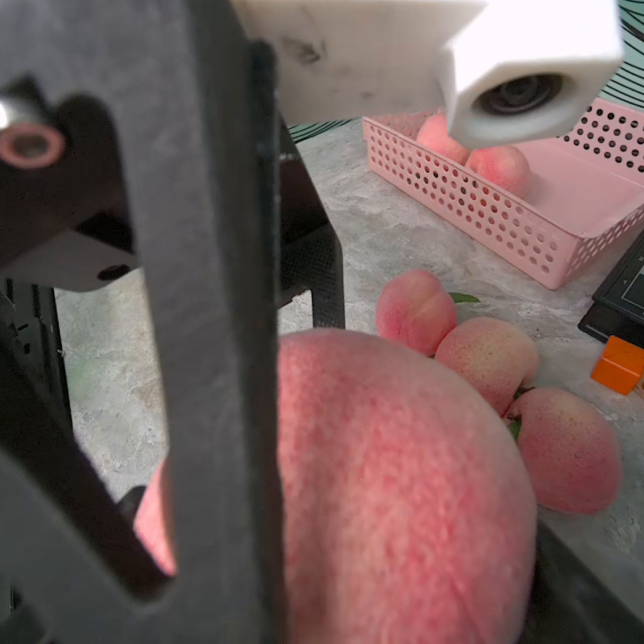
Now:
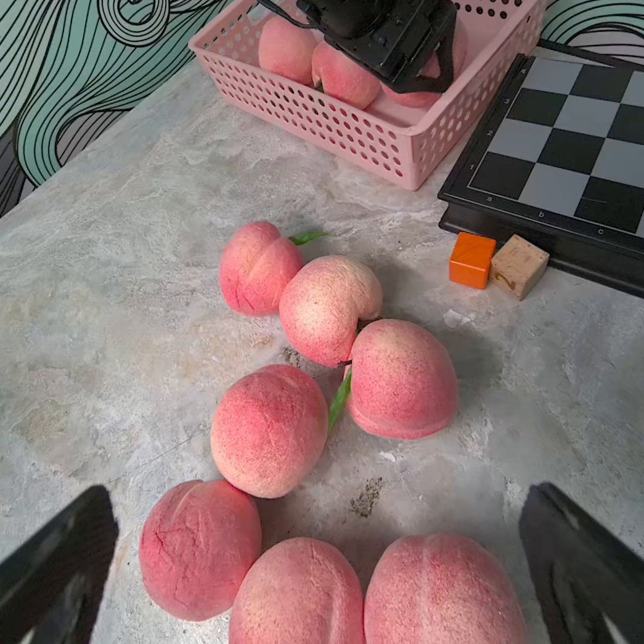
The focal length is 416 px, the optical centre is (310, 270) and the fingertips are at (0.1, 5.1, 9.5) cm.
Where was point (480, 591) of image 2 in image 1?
out of view
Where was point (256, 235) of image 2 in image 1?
[425, 280]
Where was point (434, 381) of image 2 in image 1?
[610, 457]
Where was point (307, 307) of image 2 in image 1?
[480, 355]
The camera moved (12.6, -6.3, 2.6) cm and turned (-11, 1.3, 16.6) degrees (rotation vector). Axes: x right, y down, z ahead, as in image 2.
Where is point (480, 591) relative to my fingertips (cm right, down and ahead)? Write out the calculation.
In image 1: out of view, so can't triangulate
Depth by eye ≈ 19.6 cm
Right of the camera ≈ 8.0 cm
Down from the camera ≈ 14.1 cm
Offset = (right, down, depth) - fingertips = (8.0, 14.1, 19.6) - (0.1, 5.1, 9.5) = (7.9, 9.0, 10.1) cm
Would the fingertips close on that exact spot? no
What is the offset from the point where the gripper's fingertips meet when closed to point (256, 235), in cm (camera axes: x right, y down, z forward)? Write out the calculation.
In image 1: (425, 280)
Lens distortion: small
With the camera's turn undone = (425, 280) rotated by (11, -1.3, -16.6) degrees = (404, 168)
Parallax in x = 404 - 256 = 148 px
Pixels from centre = 404 - 310 = 94 px
Depth = (focal length * move right - pixels from centre * move ahead) / parallax = (416 * 12.6 - 94 * 2.6) / 148 = (5241.6 - 244.4) / 148 = 4997.2 / 148 = 33.8 cm
Right of the camera = (x - centre x) * depth / focal length = (256 - 310) * 33.8 / 416 = -4.4 cm
Down from the camera = (y - centre y) * depth / focal length = (235 - 270) * 33.8 / 416 = -2.8 cm
Offset = (right, down, depth) - fingertips = (-4.4, -2.8, 33.8) - (0.1, 5.1, 9.5) = (-4.5, -7.9, 24.3) cm
Would the fingertips close on that exact spot? no
